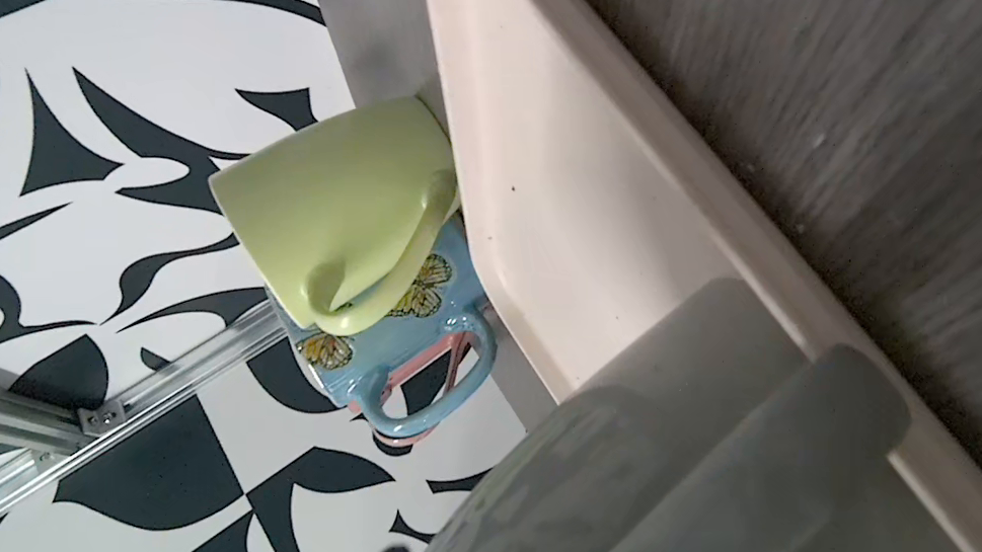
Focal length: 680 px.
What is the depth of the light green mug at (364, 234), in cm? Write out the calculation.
True size ≈ 9.5 cm
Opposite edges: (309, 126), (398, 300)
Size in the image = √((398 - 309)² + (300 - 126)²) = 195 px
Depth = focal length × true size / size in the image = 680 × 9.5 / 195 = 33.1 cm
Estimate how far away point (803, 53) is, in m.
0.104
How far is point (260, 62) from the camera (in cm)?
53.6
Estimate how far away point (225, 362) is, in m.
0.807
